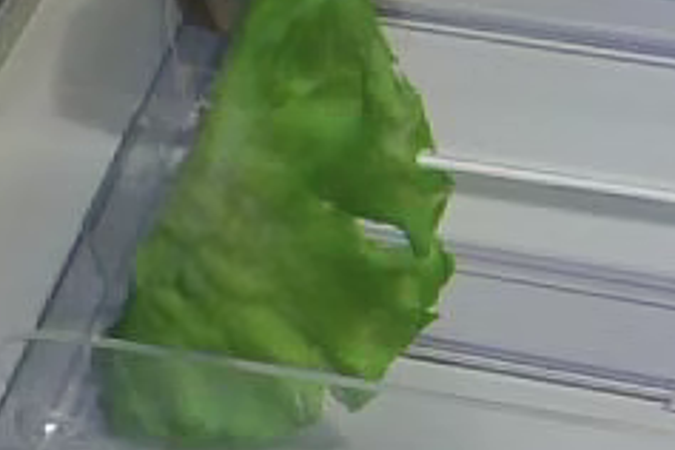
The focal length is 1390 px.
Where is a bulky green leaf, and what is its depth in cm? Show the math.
Location: (280, 200)
Edges: (179, 165), (453, 272)
Apparent size = √((453 − 179)² + (272 − 165)²) = 294 px
Real size ≈ 6.6 cm
Distance = focal length × real size ÷ apparent size = 1390 × 6.6 ÷ 294 = 31.2 cm
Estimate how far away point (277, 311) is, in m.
0.303
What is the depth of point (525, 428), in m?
0.330
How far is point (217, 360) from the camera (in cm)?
30.5
